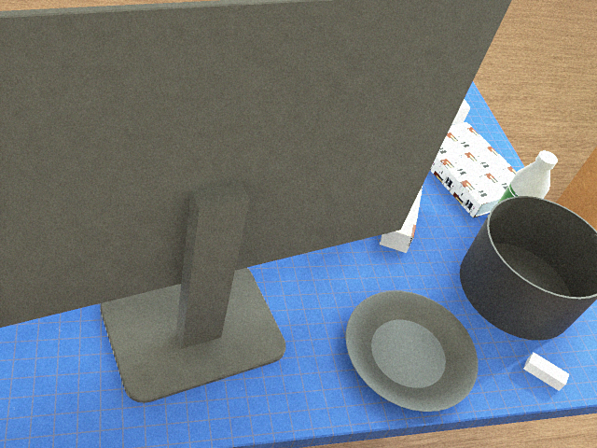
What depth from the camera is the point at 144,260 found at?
69.8 cm

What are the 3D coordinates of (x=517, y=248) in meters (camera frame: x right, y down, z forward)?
(0.378, 0.043, 1.090)

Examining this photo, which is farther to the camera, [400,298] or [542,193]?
[542,193]

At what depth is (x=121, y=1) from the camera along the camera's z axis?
261.7cm

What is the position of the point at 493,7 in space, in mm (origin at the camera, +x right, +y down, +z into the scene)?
(197, -218, 638)

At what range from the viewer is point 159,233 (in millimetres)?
675

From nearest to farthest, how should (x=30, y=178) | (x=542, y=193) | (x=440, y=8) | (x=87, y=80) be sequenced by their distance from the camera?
(x=87, y=80) → (x=30, y=178) → (x=440, y=8) → (x=542, y=193)

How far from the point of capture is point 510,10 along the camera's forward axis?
3297 millimetres

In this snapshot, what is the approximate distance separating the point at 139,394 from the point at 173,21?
0.47 meters

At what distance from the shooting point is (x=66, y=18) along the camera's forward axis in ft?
1.48

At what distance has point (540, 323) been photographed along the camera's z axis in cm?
93.2

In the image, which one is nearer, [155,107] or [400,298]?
[155,107]

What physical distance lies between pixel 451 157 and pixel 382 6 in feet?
2.10

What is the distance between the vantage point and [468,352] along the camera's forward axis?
0.91 meters

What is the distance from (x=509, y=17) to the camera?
324.4 cm

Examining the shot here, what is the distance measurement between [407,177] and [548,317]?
12.60 inches

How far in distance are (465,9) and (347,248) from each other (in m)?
0.47
